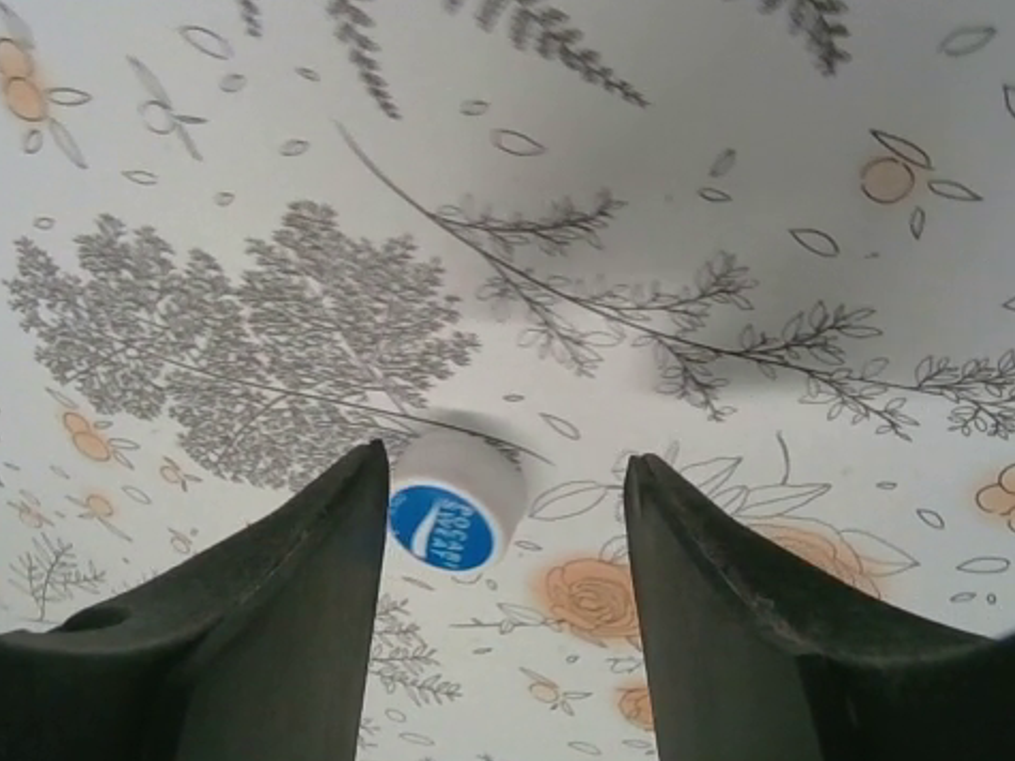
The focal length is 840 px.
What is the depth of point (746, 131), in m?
0.130
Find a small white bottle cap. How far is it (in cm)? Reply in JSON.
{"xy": [456, 509], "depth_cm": 17.5}
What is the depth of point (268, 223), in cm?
16.7
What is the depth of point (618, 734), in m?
0.225
